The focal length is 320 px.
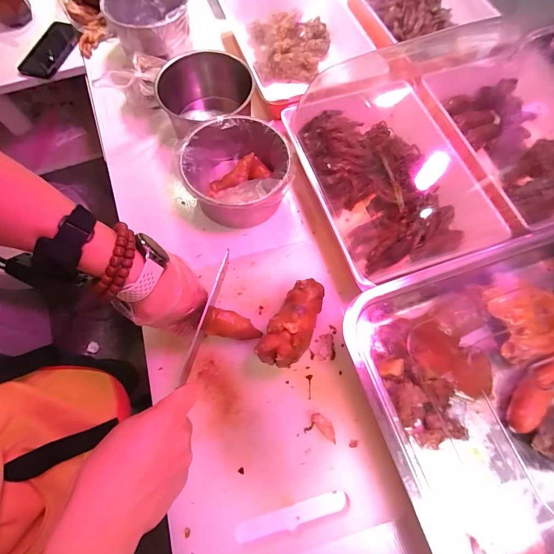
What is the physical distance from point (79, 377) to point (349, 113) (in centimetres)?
70.1

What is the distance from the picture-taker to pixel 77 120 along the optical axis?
107.9cm

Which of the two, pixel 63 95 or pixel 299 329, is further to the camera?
pixel 63 95

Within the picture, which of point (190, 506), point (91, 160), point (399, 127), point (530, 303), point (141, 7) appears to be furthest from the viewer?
point (91, 160)

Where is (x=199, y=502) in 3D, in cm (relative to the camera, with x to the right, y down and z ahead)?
(-9.7, 28.5, 40.1)

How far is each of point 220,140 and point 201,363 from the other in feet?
1.25

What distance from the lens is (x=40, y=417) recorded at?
492 millimetres

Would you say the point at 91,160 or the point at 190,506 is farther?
the point at 91,160

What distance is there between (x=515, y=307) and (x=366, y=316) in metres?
0.26

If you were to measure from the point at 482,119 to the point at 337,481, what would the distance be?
686mm

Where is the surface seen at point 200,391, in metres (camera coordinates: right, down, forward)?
(-0.108, 0.162, 0.450)

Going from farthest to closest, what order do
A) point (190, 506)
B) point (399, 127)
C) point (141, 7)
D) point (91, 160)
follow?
1. point (91, 160)
2. point (141, 7)
3. point (399, 127)
4. point (190, 506)

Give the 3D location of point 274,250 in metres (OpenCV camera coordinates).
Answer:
(-0.004, -0.044, 0.537)

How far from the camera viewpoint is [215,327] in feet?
1.44

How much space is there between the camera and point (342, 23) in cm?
69.0

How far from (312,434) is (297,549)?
130mm

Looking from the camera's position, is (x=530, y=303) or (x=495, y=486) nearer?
(x=495, y=486)

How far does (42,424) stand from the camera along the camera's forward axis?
49.3 cm

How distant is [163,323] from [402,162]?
0.48 meters

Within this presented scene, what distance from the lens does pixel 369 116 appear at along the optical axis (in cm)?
59.5

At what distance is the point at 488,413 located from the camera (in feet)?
1.48

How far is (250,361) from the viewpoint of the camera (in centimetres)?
46.8

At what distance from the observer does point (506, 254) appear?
0.43 m
